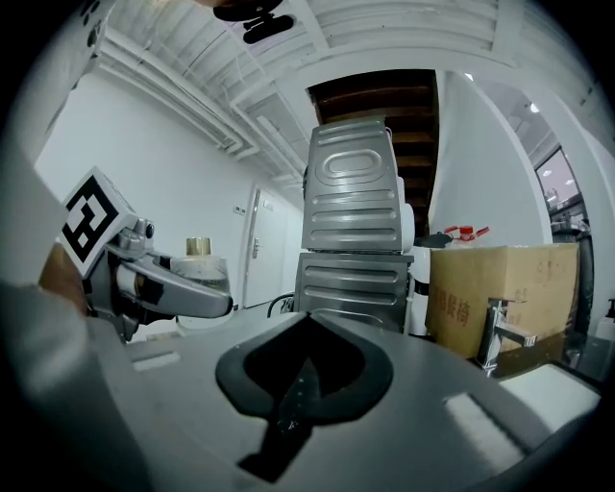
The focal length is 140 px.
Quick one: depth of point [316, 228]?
69 centimetres.

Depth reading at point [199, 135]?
126 centimetres.

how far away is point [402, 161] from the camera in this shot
133 centimetres.

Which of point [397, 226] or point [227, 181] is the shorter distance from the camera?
Point [397, 226].

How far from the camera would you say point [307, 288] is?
66 centimetres.

